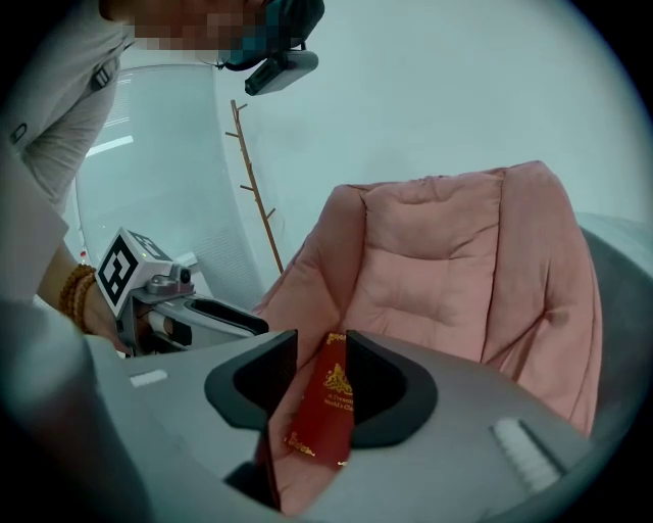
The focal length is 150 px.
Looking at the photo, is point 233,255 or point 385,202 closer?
point 385,202

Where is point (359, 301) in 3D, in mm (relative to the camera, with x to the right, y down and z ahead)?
(98, 121, 418)

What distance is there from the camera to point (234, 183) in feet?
3.29

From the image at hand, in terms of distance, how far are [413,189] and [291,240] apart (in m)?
1.00

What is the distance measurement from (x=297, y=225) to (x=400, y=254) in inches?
32.90

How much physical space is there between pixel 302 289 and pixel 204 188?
1.08m

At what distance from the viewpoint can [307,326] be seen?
363mm

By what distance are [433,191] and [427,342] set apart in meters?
0.35

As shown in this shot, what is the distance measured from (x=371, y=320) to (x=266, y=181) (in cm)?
123.6

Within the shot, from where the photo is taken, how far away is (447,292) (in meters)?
0.29

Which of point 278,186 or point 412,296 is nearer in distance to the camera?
point 412,296

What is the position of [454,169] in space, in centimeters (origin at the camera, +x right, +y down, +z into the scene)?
(45.8, -31.5, 40.6)

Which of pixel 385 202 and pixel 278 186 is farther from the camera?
pixel 278 186

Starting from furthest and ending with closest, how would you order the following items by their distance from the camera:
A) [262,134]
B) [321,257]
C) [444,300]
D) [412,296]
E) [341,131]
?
[262,134] → [341,131] → [321,257] → [412,296] → [444,300]

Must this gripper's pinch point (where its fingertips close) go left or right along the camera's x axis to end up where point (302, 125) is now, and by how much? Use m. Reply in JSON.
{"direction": "left", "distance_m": 0.120}

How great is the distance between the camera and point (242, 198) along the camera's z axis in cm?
106.6

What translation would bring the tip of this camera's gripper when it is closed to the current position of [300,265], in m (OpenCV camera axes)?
(-0.061, -0.035, 0.322)

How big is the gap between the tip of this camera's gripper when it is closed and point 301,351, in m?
0.29

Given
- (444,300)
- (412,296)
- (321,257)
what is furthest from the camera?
(321,257)

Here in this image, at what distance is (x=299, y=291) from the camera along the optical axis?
0.39 metres

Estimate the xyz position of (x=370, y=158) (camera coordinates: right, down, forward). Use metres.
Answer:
(0.200, -0.433, 0.591)

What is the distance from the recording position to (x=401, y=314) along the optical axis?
362mm

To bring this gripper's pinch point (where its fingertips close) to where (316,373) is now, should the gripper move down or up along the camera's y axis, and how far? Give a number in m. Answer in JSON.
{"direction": "down", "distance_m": 0.201}

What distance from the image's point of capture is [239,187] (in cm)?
103.5

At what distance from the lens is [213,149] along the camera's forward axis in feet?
2.76

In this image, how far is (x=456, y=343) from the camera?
23.3 cm

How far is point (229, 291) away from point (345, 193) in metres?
1.14
